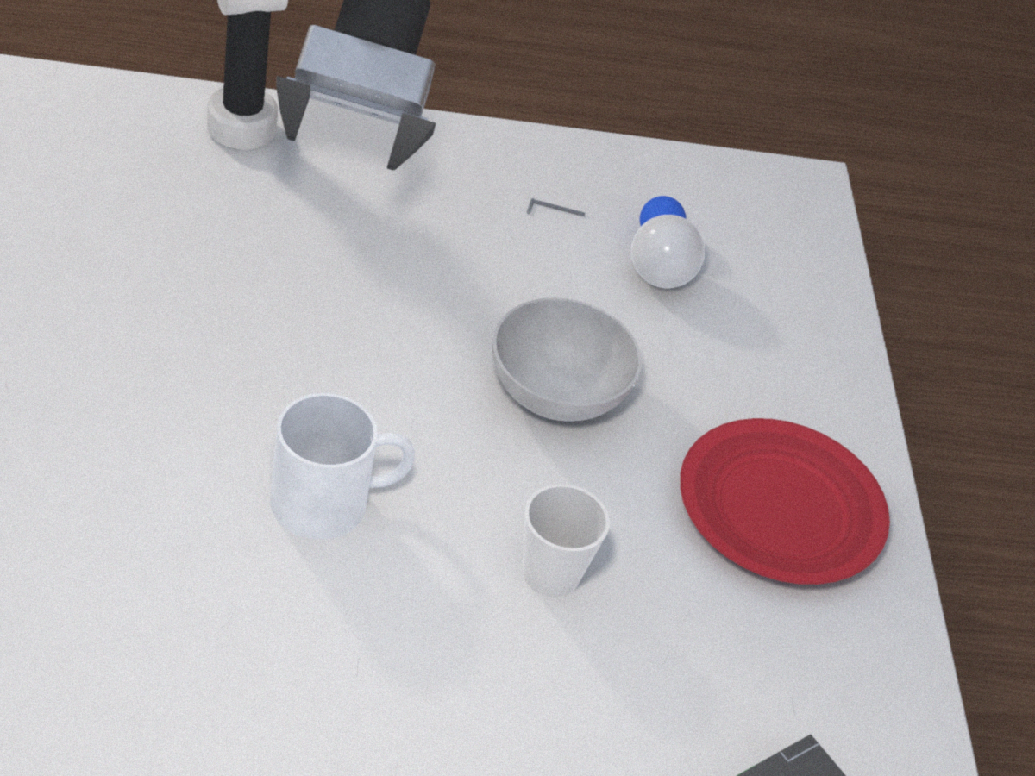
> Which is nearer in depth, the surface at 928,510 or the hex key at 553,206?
the hex key at 553,206
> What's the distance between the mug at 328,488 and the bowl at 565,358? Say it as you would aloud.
thirty-two centimetres
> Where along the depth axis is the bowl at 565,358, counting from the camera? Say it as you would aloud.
one hundred sixty-five centimetres
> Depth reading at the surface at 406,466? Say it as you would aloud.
one hundred forty-seven centimetres
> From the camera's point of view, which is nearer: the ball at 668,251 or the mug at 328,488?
the mug
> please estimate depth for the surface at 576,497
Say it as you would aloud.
one hundred forty-five centimetres
